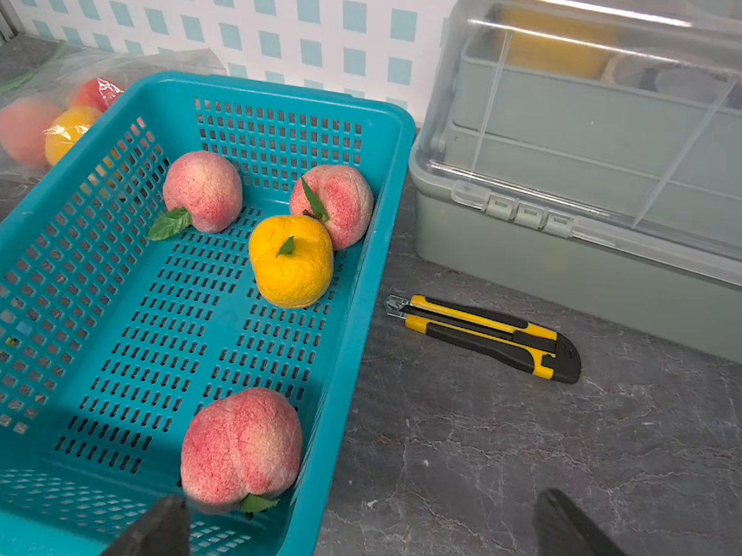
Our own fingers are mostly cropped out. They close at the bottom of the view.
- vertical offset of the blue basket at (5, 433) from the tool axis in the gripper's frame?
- The gripper should go 12.3 cm down.
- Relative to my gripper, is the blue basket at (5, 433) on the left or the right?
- Left, no doubt.
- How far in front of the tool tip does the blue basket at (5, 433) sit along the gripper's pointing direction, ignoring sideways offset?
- Around 15.4 cm to go.
